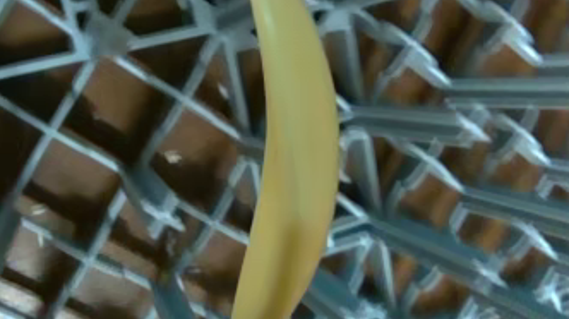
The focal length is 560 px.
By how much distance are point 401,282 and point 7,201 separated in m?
0.188

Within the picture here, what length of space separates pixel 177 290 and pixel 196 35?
0.344 ft

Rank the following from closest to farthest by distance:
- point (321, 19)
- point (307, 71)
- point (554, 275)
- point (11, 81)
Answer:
point (307, 71) → point (11, 81) → point (321, 19) → point (554, 275)

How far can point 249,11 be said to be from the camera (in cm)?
22.2

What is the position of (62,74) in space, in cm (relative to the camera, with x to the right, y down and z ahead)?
(-8.8, -3.3, 21.4)

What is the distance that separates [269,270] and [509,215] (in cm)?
21.3

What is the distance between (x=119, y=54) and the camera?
218mm

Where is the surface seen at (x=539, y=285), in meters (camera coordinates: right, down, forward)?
(0.138, 0.069, 0.312)

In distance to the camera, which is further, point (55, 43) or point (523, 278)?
point (523, 278)

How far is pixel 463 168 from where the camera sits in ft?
0.947

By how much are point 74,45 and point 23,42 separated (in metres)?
0.020

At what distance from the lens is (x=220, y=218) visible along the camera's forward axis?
24.1 cm

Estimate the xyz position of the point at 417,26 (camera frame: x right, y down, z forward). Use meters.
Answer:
(0.059, -0.060, 0.264)

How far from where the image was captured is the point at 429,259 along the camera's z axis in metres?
0.235

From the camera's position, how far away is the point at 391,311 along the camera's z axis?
278 mm

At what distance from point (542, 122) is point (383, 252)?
0.113 metres

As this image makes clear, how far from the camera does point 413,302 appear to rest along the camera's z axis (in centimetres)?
29.1

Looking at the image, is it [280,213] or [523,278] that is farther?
[523,278]

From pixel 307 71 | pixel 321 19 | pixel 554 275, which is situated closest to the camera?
pixel 307 71

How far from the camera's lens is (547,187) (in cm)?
30.8

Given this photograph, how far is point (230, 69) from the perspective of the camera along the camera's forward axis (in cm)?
23.3

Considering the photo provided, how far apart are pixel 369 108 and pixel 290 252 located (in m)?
0.168

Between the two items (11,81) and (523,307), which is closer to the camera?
(11,81)
